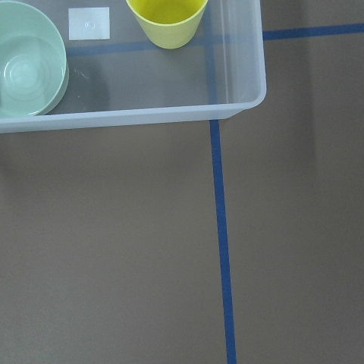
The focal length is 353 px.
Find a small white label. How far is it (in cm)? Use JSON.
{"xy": [89, 22], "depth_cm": 38.1}
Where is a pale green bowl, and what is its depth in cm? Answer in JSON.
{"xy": [6, 61], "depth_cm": 38.1}
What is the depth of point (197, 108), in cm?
28.5
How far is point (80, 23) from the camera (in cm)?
38.2
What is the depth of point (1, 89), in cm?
38.2
